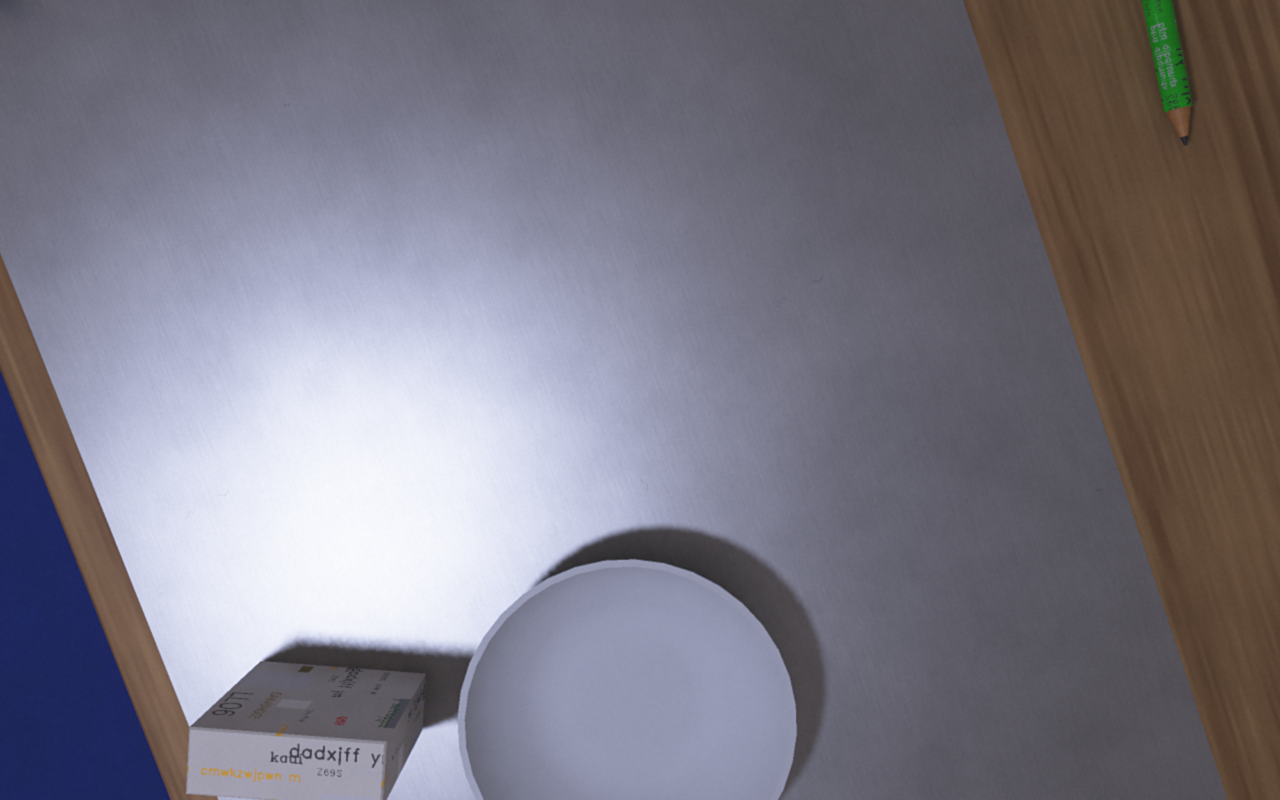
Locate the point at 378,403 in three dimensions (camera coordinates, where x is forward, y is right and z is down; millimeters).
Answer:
(514, -115, 2)

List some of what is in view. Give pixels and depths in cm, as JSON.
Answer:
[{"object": "box", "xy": [307, 734], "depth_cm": 44.1}]

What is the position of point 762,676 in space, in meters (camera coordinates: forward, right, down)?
(0.500, 0.052, 0.118)

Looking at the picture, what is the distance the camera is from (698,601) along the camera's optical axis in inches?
19.72

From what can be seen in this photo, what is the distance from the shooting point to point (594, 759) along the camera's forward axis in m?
0.522

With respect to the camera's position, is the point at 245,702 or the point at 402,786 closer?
the point at 245,702

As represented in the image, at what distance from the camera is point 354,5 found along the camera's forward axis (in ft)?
1.643

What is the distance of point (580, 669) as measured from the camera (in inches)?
20.43

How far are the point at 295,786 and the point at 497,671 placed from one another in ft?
0.317

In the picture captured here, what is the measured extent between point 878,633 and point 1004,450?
0.099 meters

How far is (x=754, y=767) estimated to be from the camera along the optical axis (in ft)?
1.654

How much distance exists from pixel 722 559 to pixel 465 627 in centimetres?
11.9

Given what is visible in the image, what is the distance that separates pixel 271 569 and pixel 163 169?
181 millimetres

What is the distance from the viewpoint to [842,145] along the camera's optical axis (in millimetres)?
506

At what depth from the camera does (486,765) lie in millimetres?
498

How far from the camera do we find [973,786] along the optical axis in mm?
528

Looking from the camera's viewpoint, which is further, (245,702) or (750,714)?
(750,714)
